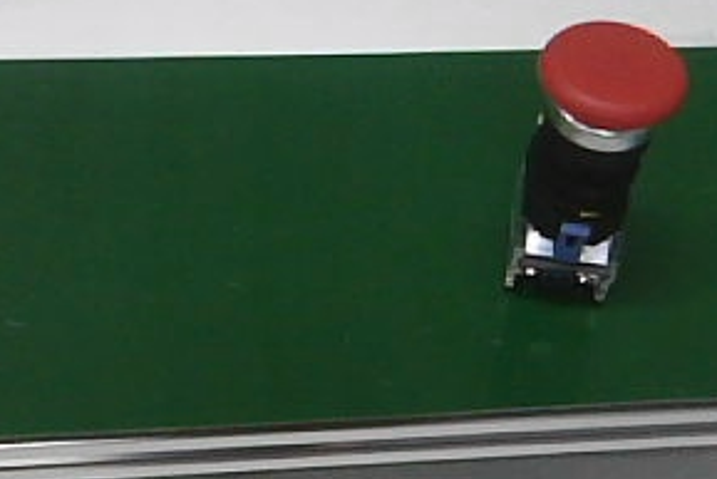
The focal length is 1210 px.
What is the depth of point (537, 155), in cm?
32.0
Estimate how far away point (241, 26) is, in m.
0.524
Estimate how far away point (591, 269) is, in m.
0.341
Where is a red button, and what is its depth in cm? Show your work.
Position in the image: (609, 73)
Edge pixels: (542, 74), (685, 74)
Apparent size = 685 − 542 = 143 px
Physical size ≈ 3.5 cm
Depth = focal length × physical size ÷ apparent size = 1210 × 3.5 ÷ 143 = 29.6 cm
